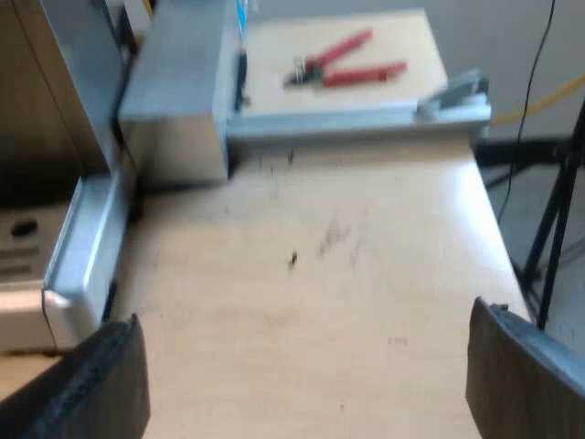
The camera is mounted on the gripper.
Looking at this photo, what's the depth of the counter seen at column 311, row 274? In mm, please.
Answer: 433 millimetres or so.
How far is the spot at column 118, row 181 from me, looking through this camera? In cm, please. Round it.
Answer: That's 46 centimetres.
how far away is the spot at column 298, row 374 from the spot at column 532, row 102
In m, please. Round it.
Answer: Around 1.27 metres, point to point.
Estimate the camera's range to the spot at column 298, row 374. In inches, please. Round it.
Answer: Roughly 15 inches.
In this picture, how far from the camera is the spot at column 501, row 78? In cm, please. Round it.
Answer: Somewhere near 137 centimetres.
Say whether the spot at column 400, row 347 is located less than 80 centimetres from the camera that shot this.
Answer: Yes
